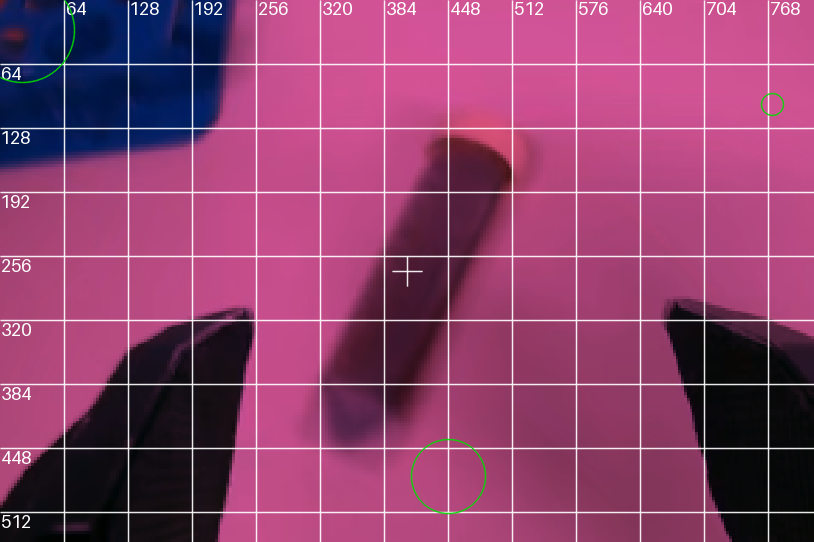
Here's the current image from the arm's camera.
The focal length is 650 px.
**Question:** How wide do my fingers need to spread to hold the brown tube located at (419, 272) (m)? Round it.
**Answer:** 0.03

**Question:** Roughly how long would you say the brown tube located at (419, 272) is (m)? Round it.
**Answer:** 0.12

